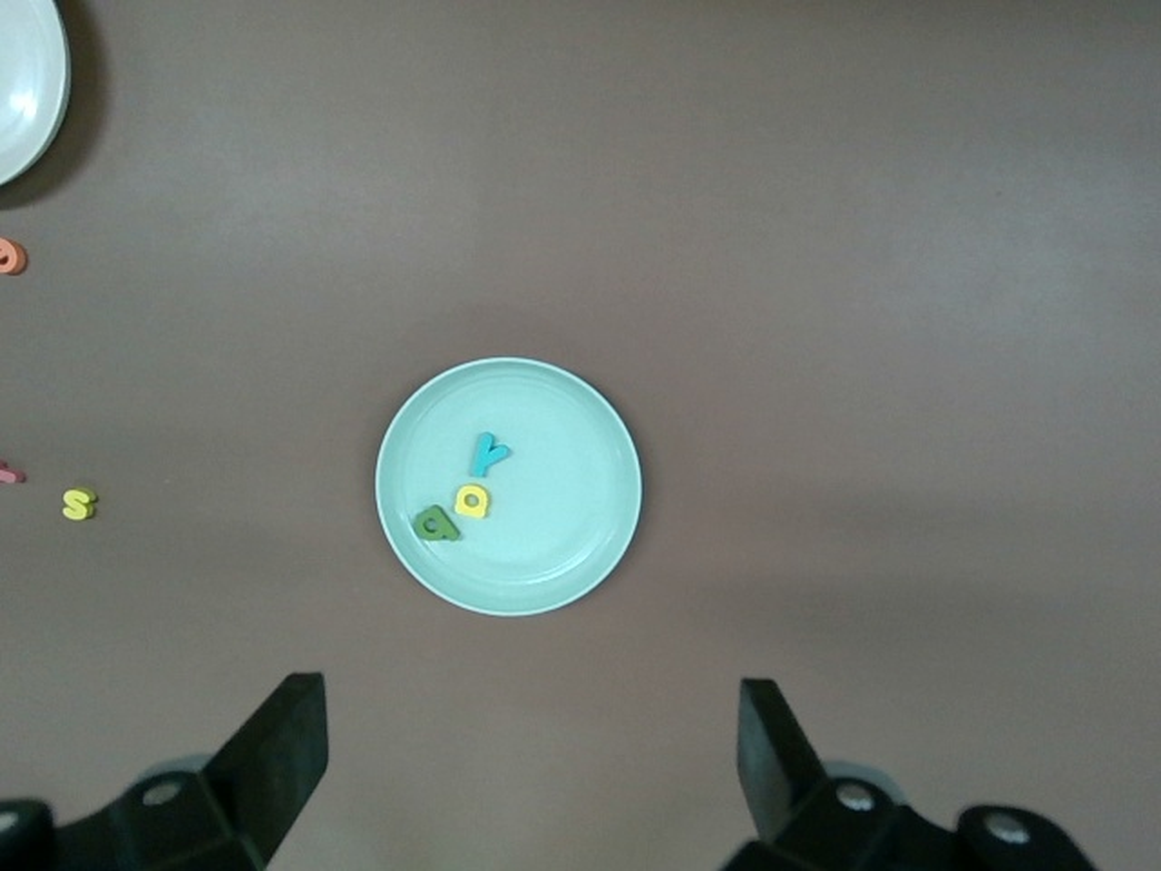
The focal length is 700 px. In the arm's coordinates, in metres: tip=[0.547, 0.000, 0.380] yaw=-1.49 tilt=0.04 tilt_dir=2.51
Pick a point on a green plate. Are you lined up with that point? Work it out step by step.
Green plate: pixel (572, 547)
Spot straight below the gripper: (578, 445)
Gap right in the picture ≈ -0.006 m
Gap up in the picture ≈ -0.081 m
Picture right, in the arm's axes = (cos(yaw), sin(yaw)) = (cos(-1.49), sin(-1.49)) = (0.081, -0.997)
Picture up, in the arm's axes = (-sin(yaw), cos(yaw)) = (0.997, 0.081)
Move = gap right × picture right + gap up × picture up = -0.006 × (0.081, -0.997) + (-0.081) × (0.997, 0.081) = (-0.081, -0.001) m
New position = tip + move = (0.547, 0.000) + (-0.081, -0.001) = (0.466, -0.001) m
Distance to move = √((-0.081)² + (-0.001)²) = 0.081 m
Lined up (within 0.02 m)? 0.081 ≥ 0.02, so no
